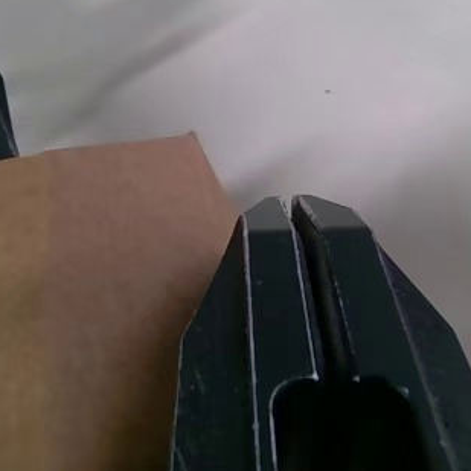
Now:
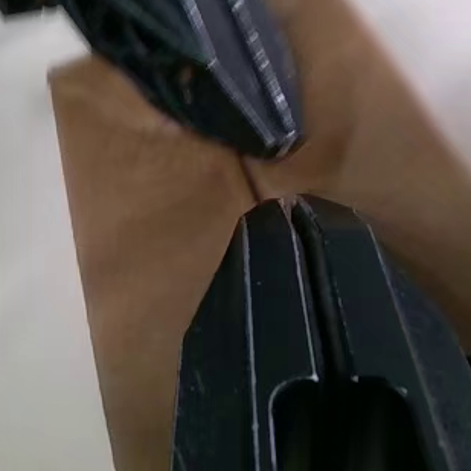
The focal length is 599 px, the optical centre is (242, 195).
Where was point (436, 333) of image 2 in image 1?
on the gripper
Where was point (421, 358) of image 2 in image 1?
on the gripper
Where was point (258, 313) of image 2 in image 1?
on the gripper
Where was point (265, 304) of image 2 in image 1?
on the gripper
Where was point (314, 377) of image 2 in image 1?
on the gripper
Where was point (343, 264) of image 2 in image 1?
on the gripper
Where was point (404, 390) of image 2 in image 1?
on the gripper
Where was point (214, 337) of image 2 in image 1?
on the gripper
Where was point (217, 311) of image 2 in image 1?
on the gripper
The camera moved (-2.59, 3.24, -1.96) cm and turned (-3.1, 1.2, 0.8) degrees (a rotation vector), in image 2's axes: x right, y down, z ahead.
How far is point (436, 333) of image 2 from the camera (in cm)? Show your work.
Match in image 1: it moves with the camera, so can't triangulate
Estimated depth ≈ 6.7 cm
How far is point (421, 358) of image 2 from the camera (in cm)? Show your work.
Match in image 1: it moves with the camera, so can't triangulate
Estimated depth ≈ 6.3 cm
